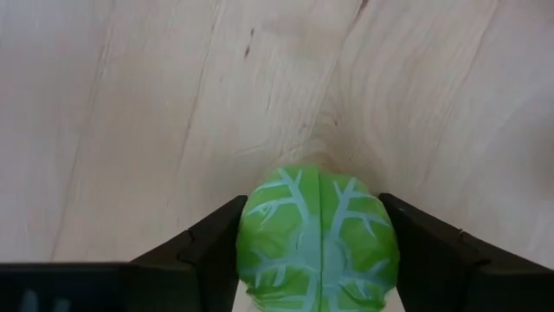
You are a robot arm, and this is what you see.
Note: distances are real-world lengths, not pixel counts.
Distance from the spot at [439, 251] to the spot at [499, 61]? ~6 cm
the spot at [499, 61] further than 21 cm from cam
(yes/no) no
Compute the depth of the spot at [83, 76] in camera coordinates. ~10 cm
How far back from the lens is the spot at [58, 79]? ~10 cm
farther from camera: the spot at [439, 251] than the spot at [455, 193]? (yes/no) no
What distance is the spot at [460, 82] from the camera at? ~9 cm
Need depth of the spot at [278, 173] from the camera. ~8 cm
